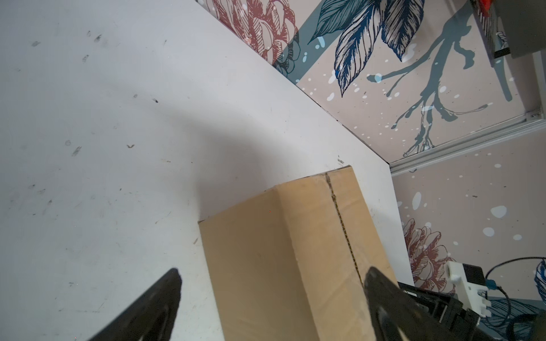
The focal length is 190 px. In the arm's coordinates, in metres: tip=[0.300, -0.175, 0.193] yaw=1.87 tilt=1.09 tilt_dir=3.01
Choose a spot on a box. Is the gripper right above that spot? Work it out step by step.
Box: pixel (293, 246)
Spot straight below the gripper: (171, 273)
Error right in the image ~ 0.035 m
Error up in the image ~ 0.016 m
Image right, in the arm's axes = (cos(yaw), sin(yaw)) = (cos(1.87), sin(1.87)) = (-0.295, 0.956)
Image up, in the arm's axes = (-sin(yaw), cos(yaw)) = (-0.956, -0.295)
Move = error right * image right + error up * image up = 0.035 * (-0.295, 0.956) + 0.016 * (-0.956, -0.295) = (-0.026, 0.029) m
Goal = tip + move = (0.300, -0.175) + (-0.026, 0.029) = (0.274, -0.146) m
Distance to move = sqrt((-0.026)**2 + 0.029**2) = 0.039 m
Lined up (within 0.02 m)? 0.039 >= 0.02, so no
